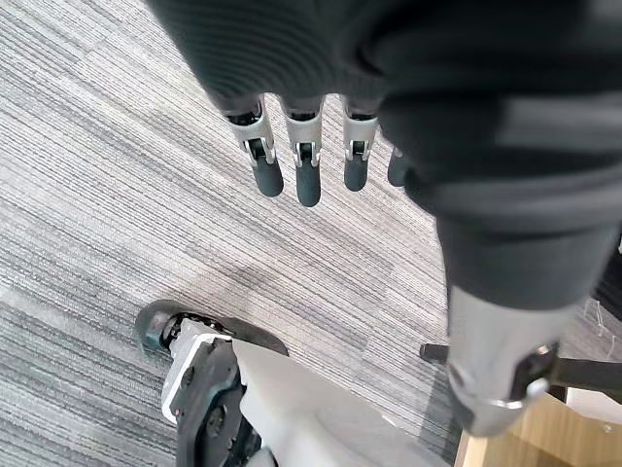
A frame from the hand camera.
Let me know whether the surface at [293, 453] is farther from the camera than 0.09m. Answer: no
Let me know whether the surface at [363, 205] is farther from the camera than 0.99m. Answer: no
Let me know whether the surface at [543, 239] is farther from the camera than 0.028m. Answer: yes
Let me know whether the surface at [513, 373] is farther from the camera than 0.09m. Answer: no
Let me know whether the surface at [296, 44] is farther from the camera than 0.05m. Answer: yes
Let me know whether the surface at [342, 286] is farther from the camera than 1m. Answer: no
